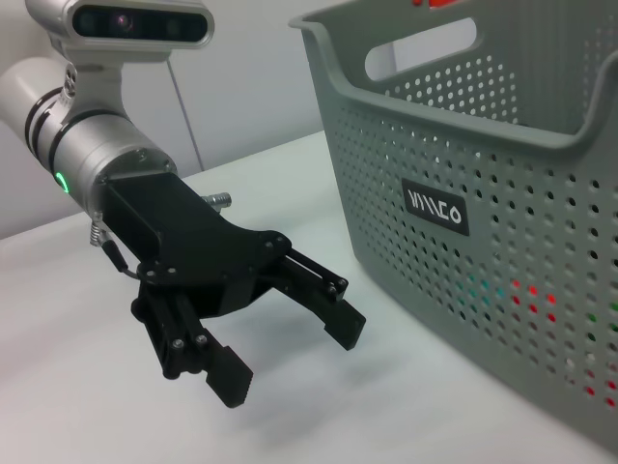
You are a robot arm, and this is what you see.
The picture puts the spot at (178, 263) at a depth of 0.29 m.
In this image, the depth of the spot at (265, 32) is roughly 0.77 m.
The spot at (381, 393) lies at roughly 0.34 m from the camera.
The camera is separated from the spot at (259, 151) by 0.83 m.
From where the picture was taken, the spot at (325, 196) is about 0.60 m away.
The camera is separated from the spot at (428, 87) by 0.49 m.
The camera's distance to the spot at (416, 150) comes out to 0.31 m.
